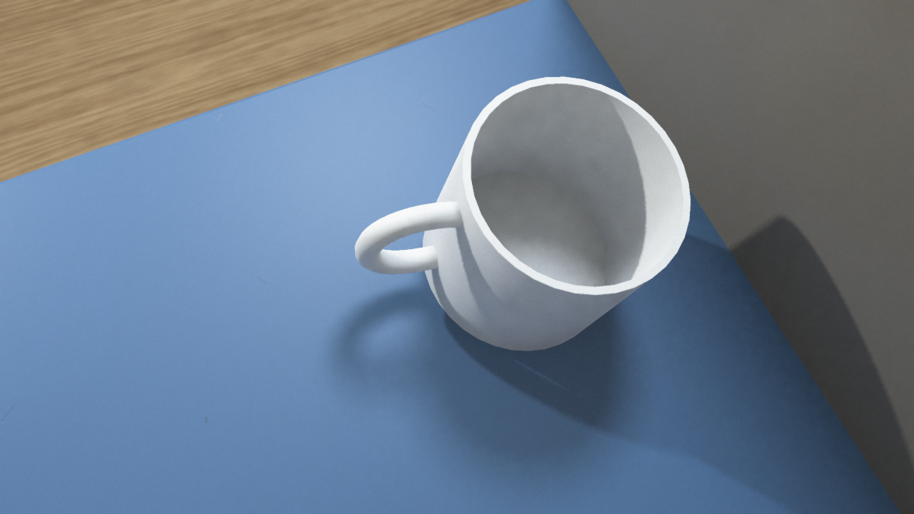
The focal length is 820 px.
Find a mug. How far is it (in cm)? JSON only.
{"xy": [550, 208], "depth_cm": 38.7}
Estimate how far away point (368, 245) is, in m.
0.305
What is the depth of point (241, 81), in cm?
117.2
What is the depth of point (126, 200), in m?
0.348
